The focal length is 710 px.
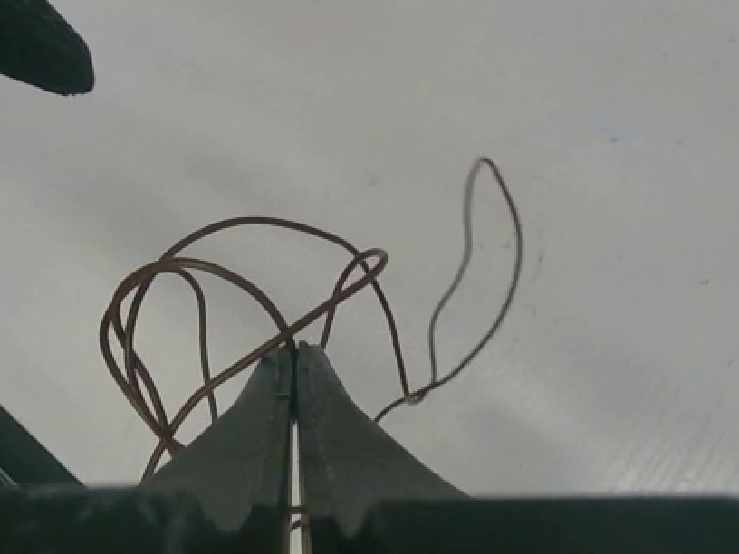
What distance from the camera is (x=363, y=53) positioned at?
15.51 inches

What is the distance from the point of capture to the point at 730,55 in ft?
1.126

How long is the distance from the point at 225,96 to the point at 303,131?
5.8cm

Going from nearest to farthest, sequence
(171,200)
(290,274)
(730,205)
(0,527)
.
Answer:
1. (0,527)
2. (730,205)
3. (290,274)
4. (171,200)

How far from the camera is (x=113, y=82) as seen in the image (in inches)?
17.17

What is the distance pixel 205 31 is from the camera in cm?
42.6

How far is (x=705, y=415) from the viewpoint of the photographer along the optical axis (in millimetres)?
312

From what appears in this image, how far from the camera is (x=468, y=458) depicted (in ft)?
1.090

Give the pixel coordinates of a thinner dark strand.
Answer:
[499, 223]

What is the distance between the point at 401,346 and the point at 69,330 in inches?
7.86

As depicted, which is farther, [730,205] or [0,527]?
[730,205]

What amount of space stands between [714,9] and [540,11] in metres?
0.079

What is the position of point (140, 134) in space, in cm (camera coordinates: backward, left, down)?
(-42.1, 14.1, -8.7)

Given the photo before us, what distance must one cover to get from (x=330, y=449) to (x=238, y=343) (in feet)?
0.959

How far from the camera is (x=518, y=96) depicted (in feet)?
1.197

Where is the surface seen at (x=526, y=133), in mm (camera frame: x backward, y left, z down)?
(-360, -77, -72)

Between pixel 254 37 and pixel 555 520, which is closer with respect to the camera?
pixel 555 520

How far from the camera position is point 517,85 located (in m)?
0.366
